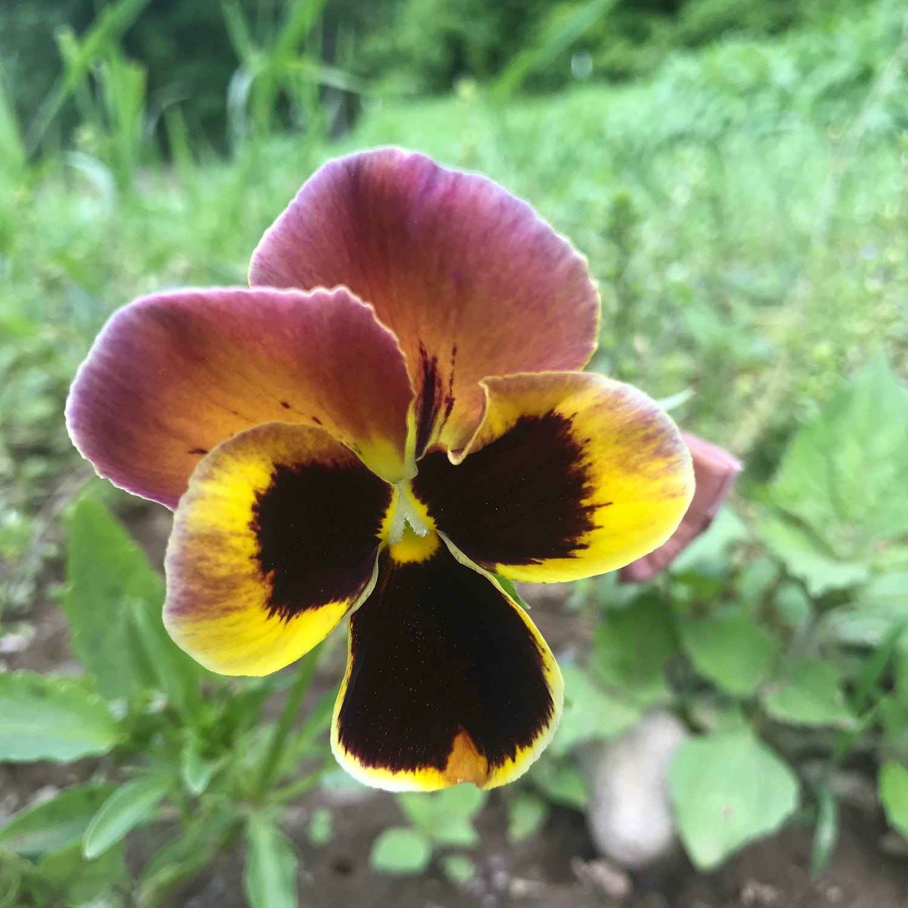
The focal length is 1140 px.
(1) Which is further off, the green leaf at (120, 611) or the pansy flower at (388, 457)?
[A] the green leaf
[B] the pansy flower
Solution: A
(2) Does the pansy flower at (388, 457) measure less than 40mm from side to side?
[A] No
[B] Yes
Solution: A
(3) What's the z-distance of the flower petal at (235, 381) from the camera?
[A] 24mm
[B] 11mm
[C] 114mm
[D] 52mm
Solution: C
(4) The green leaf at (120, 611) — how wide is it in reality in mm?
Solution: 16mm
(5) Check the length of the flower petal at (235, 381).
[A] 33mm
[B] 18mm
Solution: A
